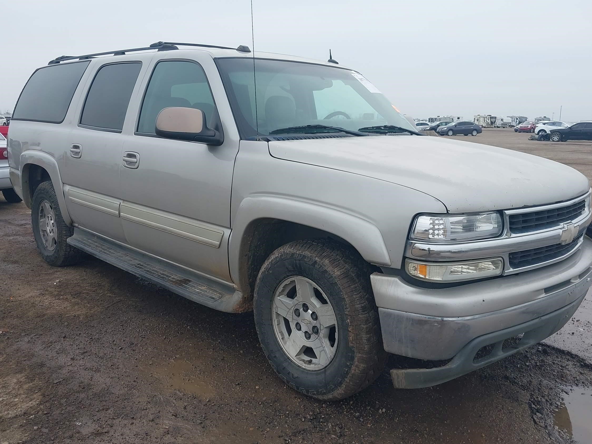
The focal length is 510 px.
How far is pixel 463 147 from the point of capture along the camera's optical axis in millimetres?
3308

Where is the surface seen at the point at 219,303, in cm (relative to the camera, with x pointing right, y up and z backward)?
(-49, -52, -323)

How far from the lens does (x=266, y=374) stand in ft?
10.4

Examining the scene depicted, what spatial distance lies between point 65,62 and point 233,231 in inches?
128

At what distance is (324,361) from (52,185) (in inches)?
142

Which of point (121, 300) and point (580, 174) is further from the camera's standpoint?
point (121, 300)

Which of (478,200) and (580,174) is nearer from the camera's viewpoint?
(478,200)

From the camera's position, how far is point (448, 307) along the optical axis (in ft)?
7.34

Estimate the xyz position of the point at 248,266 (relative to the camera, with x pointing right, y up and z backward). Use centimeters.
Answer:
(-29, -28, -314)

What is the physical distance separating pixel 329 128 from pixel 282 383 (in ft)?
5.47

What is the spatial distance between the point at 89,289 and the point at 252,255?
2.23m

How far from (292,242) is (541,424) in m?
1.65

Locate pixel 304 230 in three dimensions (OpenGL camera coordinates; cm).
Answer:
(5, -5, -303)

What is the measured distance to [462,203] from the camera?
2295 mm

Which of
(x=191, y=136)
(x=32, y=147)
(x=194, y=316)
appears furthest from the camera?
(x=32, y=147)

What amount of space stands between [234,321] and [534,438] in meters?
2.24

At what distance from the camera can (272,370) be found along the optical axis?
127 inches

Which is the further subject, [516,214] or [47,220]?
[47,220]

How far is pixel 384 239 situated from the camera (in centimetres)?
236

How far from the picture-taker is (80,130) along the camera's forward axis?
4460 millimetres

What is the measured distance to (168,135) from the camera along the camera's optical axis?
3108 millimetres

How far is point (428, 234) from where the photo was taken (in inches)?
89.2

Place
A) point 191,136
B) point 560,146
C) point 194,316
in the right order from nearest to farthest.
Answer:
point 191,136
point 194,316
point 560,146
